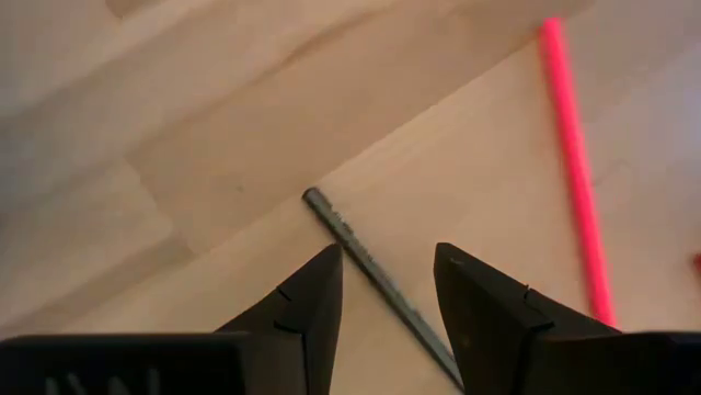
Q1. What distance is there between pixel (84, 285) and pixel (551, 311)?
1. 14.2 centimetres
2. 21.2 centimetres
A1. 1.

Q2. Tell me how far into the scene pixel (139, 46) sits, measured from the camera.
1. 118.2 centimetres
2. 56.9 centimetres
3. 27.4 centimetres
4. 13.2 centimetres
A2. 4.

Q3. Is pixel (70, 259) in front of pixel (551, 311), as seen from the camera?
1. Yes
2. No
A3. 2.

